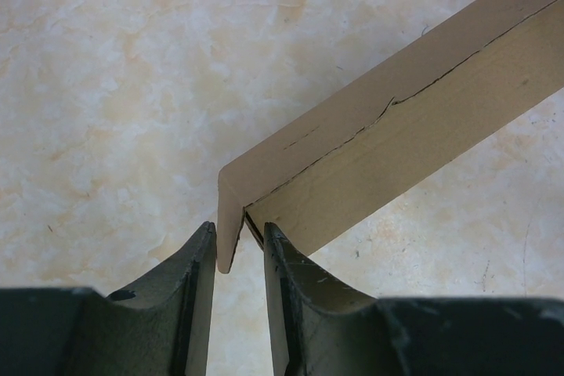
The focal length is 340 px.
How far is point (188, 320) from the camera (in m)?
0.07
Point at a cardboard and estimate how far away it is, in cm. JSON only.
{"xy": [481, 68], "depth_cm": 17.9}
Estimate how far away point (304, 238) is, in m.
0.18
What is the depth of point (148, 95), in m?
0.39
